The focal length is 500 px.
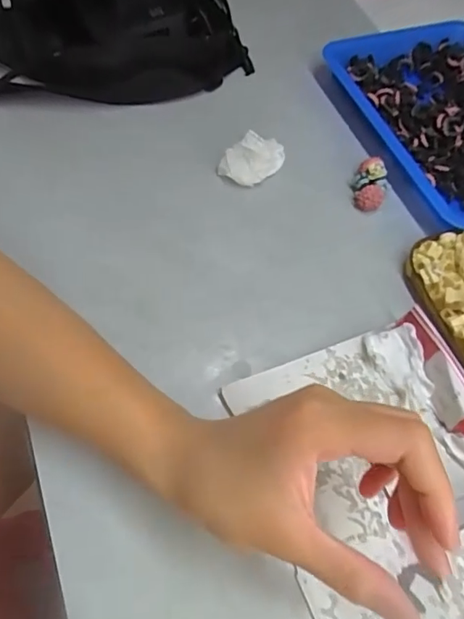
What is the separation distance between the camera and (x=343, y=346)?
12.60 inches

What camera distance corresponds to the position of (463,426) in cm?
28.6

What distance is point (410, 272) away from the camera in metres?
0.352

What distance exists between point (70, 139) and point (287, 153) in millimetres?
174

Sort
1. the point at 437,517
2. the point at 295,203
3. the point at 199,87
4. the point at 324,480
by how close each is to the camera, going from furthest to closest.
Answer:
the point at 199,87
the point at 295,203
the point at 324,480
the point at 437,517

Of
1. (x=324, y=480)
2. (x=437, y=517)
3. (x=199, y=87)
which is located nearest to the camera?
(x=437, y=517)

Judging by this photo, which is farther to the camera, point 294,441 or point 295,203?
point 295,203

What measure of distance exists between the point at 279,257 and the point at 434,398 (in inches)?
5.23

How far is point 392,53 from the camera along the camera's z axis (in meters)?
0.449

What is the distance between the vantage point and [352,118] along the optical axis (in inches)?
18.03

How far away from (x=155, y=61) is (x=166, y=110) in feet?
0.132

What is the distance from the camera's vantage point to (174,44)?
1.224ft

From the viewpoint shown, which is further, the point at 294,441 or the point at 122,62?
the point at 122,62

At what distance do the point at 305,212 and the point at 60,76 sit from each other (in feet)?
0.725

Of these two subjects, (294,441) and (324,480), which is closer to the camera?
(294,441)

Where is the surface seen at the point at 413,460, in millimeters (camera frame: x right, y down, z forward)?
(68, 56, 188)

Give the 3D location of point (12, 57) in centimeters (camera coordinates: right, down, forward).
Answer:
(-17.5, -20.1, 38.4)

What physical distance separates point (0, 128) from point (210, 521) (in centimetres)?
33.2

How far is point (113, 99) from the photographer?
393mm

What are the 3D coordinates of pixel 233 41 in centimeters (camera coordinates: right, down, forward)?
(0.1, -23.6, 42.9)

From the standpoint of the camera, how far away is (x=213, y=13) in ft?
1.403

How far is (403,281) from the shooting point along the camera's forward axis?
0.354m

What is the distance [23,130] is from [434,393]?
0.356 metres
